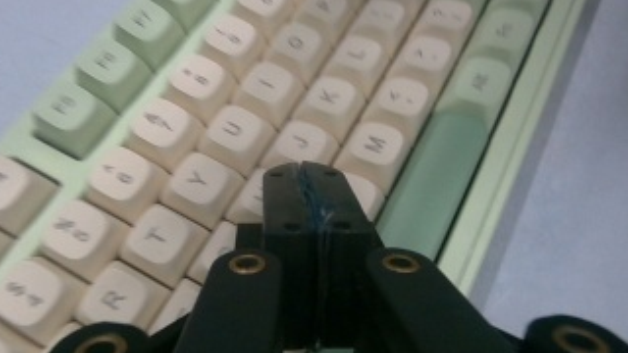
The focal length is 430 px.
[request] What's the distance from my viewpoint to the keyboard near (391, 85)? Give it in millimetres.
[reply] Around 128 millimetres
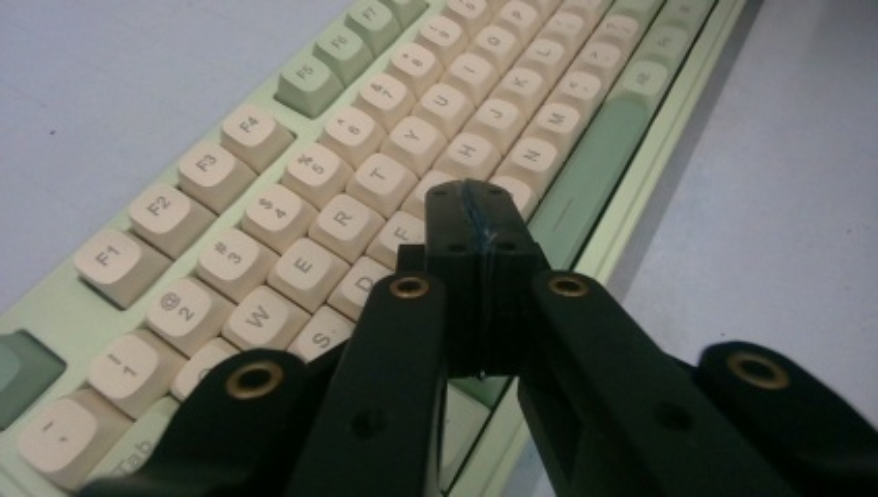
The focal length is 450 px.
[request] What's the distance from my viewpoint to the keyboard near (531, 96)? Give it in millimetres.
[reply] Around 161 millimetres
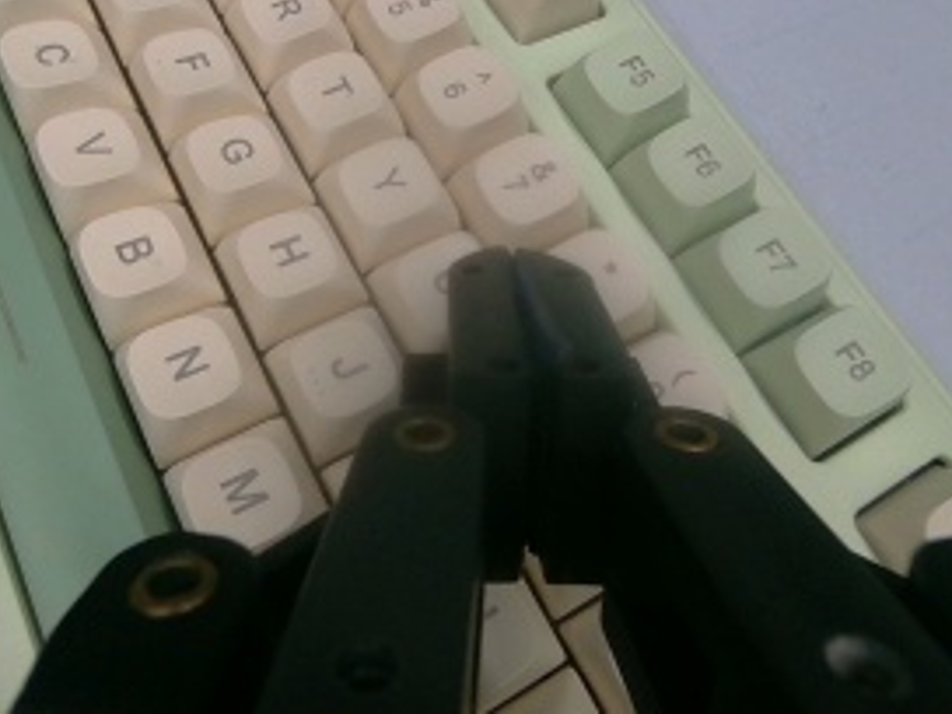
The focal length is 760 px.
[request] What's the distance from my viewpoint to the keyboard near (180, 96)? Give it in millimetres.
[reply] Around 119 millimetres
